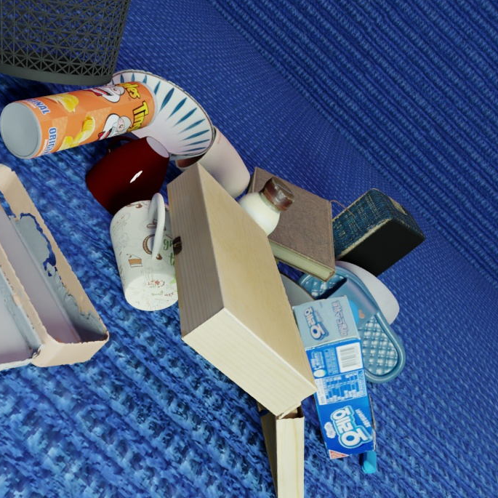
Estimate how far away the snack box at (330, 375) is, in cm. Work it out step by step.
Opposite edges: (321, 299), (357, 454)
Actual size: about 16.6 cm
Size in pixels = sqrt((357 - 321)^2 + (454 - 299)^2) = 159 px
Focal length: about 670 px
Distance = focal length * actual size / size in pixels = 670 * 16.6 / 159 = 69.9 cm
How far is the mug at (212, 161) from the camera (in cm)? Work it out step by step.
Opposite edges: (176, 161), (250, 178)
Actual size: about 12.1 cm
Size in pixels = sqrt((250 - 176)^2 + (178 - 161)^2) = 76 px
Distance = focal length * actual size / size in pixels = 670 * 12.1 / 76 = 106.7 cm
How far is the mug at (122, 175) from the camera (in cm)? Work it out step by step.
Opposite edges: (96, 200), (165, 148)
Actual size: about 10.7 cm
Size in pixels = sqrt((165 - 96)^2 + (200 - 148)^2) = 86 px
Distance = focal length * actual size / size in pixels = 670 * 10.7 / 86 = 83.4 cm
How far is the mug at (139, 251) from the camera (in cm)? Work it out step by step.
Opposite edges: (135, 202), (152, 311)
Actual size: about 11.5 cm
Size in pixels = sqrt((152 - 135)^2 + (311 - 202)^2) = 110 px
Distance = focal length * actual size / size in pixels = 670 * 11.5 / 110 = 70.0 cm
